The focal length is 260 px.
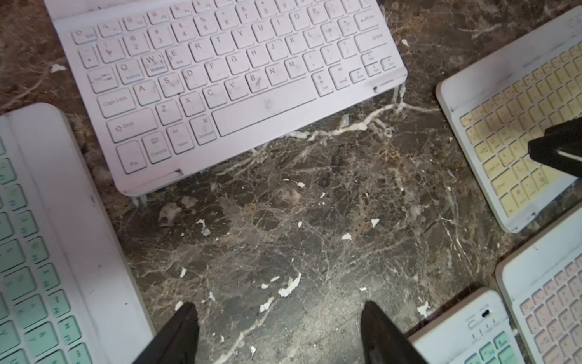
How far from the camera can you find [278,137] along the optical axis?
0.673 ft

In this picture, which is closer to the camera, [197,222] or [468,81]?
[197,222]

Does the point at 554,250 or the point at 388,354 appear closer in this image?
the point at 388,354

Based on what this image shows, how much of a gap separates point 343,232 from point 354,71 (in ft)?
0.42

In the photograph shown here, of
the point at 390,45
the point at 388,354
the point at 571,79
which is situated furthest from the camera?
the point at 571,79

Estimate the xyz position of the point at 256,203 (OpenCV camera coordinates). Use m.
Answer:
(-0.027, 0.015, 0.200)

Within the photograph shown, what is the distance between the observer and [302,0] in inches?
8.56

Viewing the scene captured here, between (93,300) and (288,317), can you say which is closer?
(93,300)

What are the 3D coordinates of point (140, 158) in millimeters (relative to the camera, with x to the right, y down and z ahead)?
(-104, -15, 174)

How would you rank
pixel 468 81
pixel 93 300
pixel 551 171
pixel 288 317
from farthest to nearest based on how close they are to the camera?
pixel 551 171
pixel 468 81
pixel 288 317
pixel 93 300

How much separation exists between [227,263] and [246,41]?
0.523 feet

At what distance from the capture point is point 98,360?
0.525 feet

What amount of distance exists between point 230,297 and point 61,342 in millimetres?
102

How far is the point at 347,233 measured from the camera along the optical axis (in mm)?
219

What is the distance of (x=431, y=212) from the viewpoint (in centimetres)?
24.3

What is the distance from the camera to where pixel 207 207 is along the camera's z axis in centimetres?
19.0

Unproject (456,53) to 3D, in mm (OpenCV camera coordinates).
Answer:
(168, -123, 270)

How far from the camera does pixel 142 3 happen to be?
18.3cm

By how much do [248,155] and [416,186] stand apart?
15.2 centimetres

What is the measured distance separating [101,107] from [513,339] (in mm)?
379

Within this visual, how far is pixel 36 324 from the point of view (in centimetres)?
15.3

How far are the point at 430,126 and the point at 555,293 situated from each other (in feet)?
0.62

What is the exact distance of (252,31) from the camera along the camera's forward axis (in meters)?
0.20
